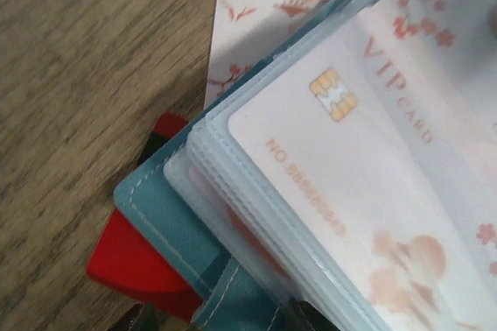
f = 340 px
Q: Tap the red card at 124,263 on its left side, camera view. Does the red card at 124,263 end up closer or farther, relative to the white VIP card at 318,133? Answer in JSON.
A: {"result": "closer"}
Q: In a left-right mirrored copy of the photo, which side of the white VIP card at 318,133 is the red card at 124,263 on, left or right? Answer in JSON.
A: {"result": "right"}
